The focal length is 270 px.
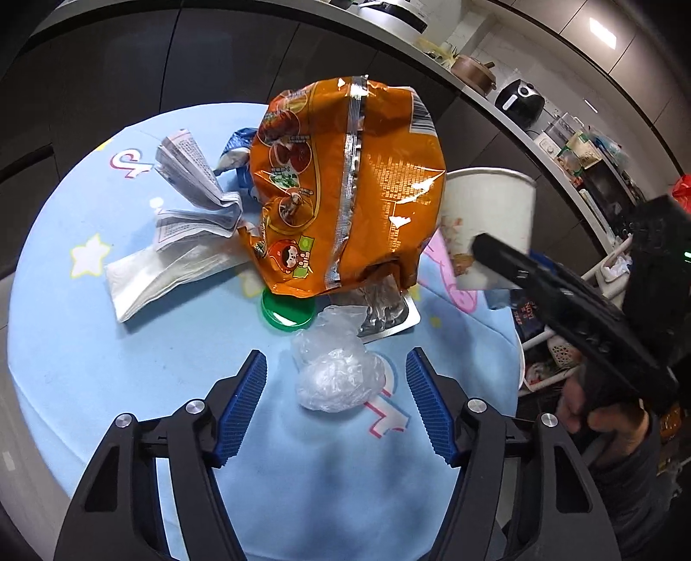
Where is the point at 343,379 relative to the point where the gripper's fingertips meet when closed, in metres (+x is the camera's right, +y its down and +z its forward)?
(0.002, 0.013, 0.005)

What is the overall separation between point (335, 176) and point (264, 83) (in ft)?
2.420

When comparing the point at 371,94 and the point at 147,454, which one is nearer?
the point at 147,454

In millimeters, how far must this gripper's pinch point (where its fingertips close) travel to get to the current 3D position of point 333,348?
17

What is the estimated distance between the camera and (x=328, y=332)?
6.14 inches

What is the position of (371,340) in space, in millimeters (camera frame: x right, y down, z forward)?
(24, 38, 195)

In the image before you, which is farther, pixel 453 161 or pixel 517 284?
pixel 453 161

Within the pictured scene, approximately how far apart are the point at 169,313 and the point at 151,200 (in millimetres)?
107

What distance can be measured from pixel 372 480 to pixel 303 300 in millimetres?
133

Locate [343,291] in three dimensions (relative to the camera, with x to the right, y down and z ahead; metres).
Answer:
(0.003, 0.001, 0.193)

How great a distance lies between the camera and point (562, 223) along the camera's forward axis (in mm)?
920

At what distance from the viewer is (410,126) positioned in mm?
139

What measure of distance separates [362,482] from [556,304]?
0.151m

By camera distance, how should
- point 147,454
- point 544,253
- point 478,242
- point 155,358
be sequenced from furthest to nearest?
point 544,253
point 478,242
point 155,358
point 147,454

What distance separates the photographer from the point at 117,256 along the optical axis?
0.138m

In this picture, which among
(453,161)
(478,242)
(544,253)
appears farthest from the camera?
(453,161)

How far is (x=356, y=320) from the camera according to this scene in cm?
16.6

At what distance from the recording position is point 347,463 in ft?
0.458

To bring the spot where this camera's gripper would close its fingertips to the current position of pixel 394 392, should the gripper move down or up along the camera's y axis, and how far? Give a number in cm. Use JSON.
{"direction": "down", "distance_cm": 4.0}

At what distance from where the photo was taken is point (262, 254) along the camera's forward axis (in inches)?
6.50

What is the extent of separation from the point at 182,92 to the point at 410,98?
69.6cm

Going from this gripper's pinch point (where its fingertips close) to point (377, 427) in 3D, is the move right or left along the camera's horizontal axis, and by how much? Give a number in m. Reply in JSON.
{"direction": "right", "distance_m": 0.026}

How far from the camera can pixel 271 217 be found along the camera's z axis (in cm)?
15.9

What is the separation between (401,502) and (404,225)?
18.3 centimetres

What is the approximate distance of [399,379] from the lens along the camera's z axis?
18.8 centimetres

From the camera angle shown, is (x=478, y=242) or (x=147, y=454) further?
(x=478, y=242)

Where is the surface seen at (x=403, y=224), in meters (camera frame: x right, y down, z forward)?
(0.037, -0.038, 0.147)
